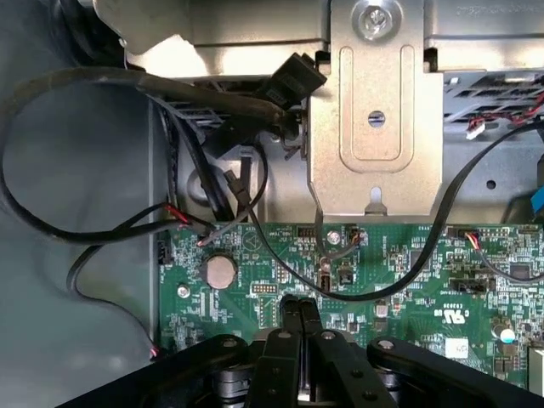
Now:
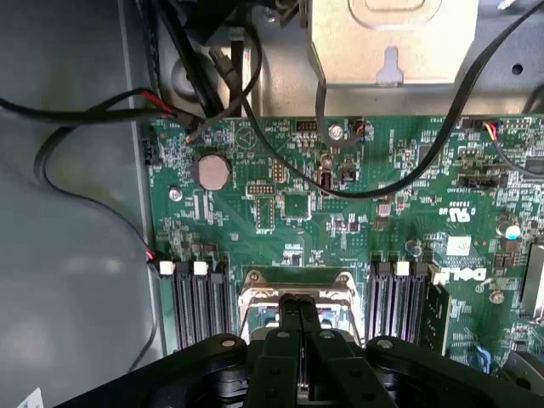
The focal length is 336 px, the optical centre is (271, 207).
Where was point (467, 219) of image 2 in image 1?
[462, 321]
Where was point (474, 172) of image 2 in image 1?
[463, 275]
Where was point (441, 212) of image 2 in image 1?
[436, 313]
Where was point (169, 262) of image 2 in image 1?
hidden
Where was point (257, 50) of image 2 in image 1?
[264, 164]
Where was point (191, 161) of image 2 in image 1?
[200, 260]
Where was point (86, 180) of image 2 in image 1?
[105, 283]
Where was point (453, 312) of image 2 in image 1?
out of view
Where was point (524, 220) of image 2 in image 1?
[517, 323]
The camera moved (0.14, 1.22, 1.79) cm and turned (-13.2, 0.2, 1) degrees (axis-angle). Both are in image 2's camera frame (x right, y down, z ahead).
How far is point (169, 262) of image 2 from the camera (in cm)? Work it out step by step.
Same point in image 1: hidden, so can't triangulate
Estimated depth ≈ 19.4 cm
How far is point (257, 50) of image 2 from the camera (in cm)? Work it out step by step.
Same point in image 1: (264, 164)
Lens distortion: small
Corrected for the turn = (264, 164) rotated by (13.2, -0.2, -1) degrees = (261, 82)
Parallax in y = 82 − 50 = 32 px
Pixels from centre = 82 − 207 = -125 px
Depth = (focal length × move down − pixels from centre × move ahead) / parallax = (336 × 1.22 − (-125) × 1.79) / 32 = (409.92 − (-223.75)) / 32 = 633.67 / 32 = 19.8 cm
